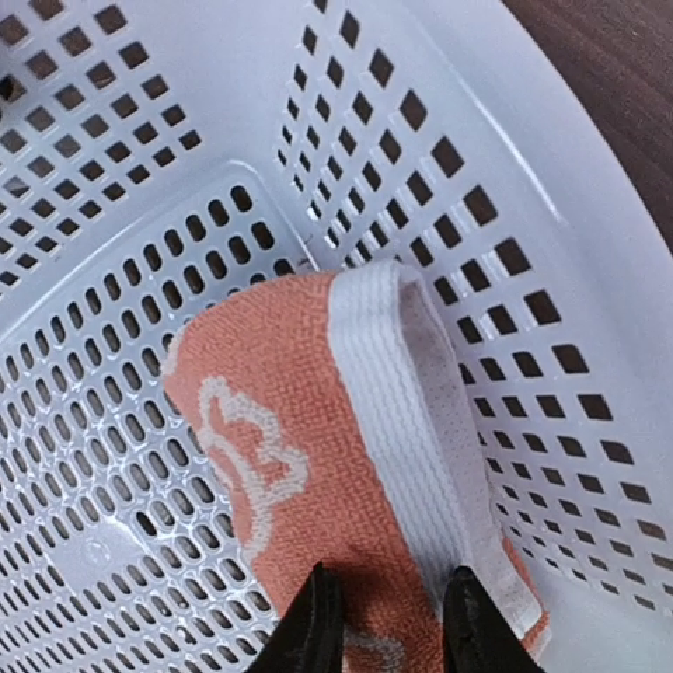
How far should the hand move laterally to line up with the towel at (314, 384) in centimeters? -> left: 1.5
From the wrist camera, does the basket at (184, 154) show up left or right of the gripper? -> left
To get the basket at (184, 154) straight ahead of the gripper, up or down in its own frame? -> up
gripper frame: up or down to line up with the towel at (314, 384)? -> up
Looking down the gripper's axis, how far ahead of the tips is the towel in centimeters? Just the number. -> 1.5
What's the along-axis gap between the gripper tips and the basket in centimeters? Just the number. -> 9.3
